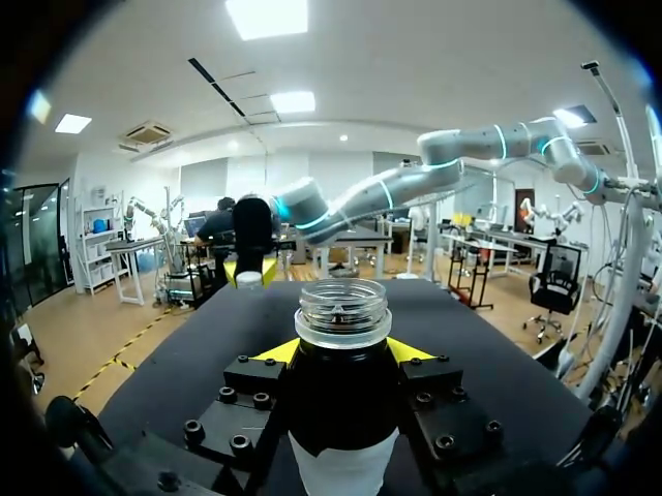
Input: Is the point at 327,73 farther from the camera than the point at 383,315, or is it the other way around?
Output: point at 327,73
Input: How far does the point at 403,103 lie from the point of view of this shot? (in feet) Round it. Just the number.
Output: 7
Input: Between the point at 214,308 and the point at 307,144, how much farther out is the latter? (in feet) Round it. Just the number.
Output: 10
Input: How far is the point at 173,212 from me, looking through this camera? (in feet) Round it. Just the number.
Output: 7
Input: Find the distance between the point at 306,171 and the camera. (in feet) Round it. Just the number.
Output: 13
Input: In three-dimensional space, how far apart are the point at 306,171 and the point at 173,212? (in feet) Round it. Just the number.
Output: 8
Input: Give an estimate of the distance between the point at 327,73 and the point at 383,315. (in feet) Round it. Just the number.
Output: 8
